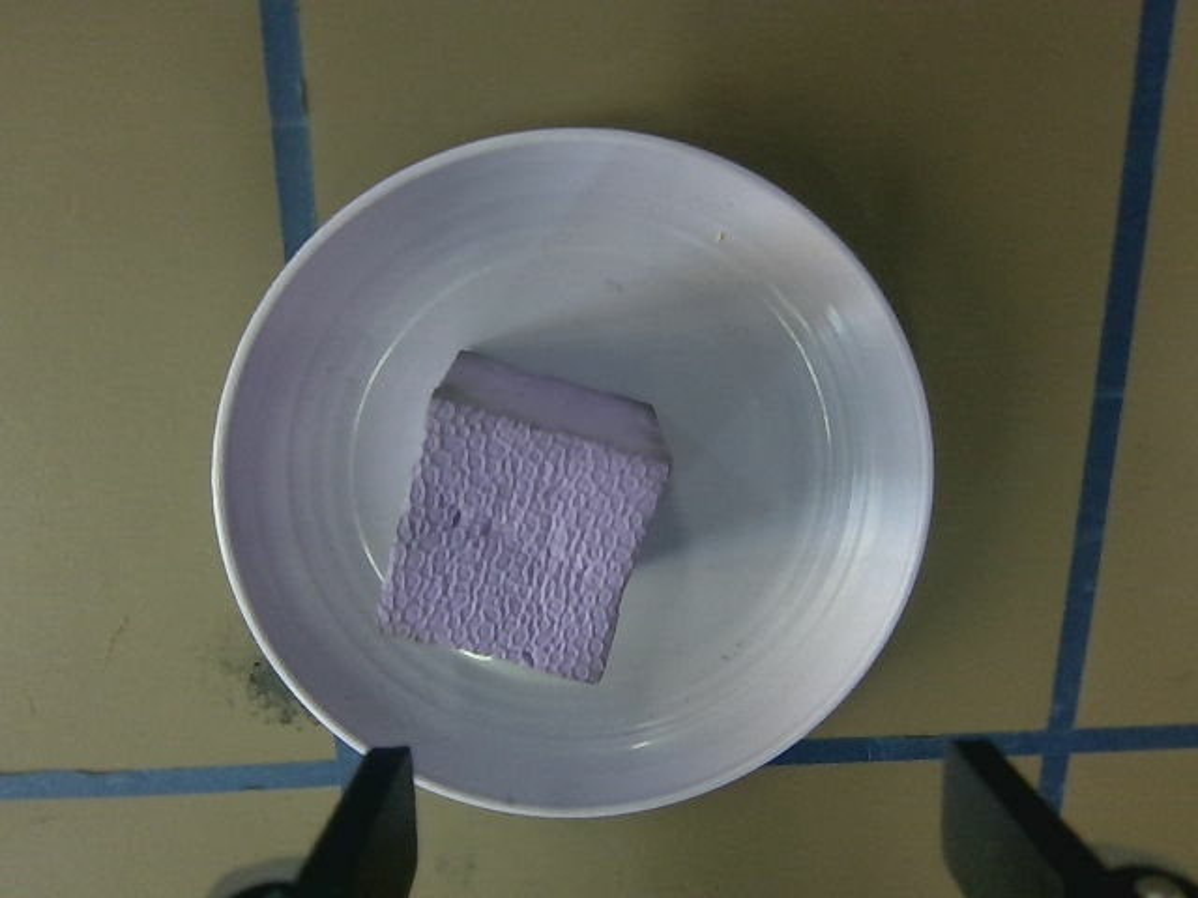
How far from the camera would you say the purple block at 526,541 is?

0.202 metres

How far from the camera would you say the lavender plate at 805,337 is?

0.248 metres

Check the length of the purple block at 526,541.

0.076 metres

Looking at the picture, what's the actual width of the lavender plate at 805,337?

0.197 metres

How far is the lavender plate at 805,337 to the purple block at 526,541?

0.103 metres

